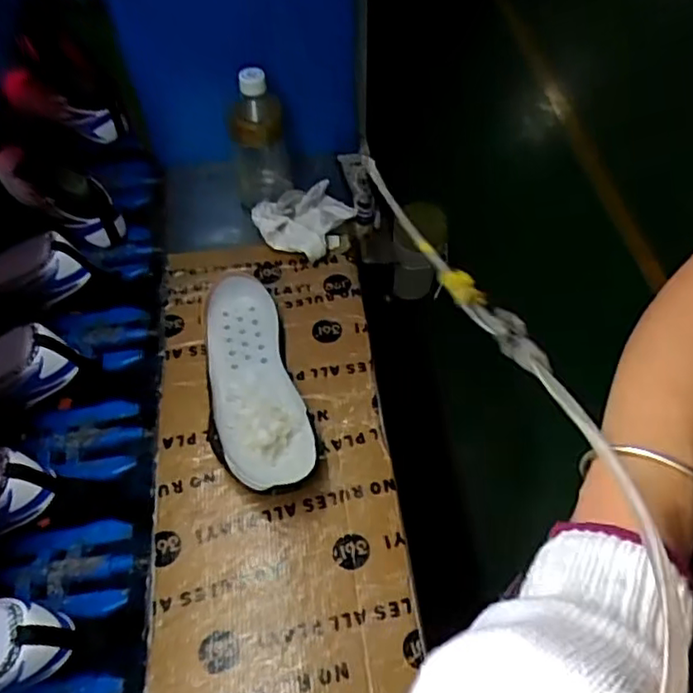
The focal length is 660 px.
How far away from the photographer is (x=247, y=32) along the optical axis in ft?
3.240

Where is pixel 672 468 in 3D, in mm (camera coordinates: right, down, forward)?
(142, 53, 286)

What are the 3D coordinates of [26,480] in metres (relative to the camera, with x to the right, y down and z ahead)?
(-0.287, 0.119, 0.588)

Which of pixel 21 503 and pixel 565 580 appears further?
pixel 21 503

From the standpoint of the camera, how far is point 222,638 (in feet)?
1.836

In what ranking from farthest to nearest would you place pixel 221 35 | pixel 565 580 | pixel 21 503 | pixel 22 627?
pixel 221 35 → pixel 21 503 → pixel 22 627 → pixel 565 580

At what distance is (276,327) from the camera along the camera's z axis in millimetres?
710

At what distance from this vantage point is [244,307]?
0.723 m

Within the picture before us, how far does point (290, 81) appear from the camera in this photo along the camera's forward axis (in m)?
1.089

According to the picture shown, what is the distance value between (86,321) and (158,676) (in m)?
0.414

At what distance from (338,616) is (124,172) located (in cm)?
67.4

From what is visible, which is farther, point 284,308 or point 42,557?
point 284,308

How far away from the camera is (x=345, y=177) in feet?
2.883

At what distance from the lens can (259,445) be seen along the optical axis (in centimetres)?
62.7

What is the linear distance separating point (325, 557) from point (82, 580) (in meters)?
0.233

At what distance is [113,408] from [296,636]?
12.86 inches

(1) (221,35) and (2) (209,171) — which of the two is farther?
(1) (221,35)

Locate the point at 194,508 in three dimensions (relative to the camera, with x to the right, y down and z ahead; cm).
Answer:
(-14.5, 15.4, 62.6)

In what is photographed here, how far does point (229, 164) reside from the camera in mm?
840

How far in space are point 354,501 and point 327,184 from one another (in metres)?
0.404

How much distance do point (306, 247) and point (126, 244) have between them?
0.253m

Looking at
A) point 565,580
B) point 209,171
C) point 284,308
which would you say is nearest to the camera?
point 565,580

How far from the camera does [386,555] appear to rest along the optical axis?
60.4cm
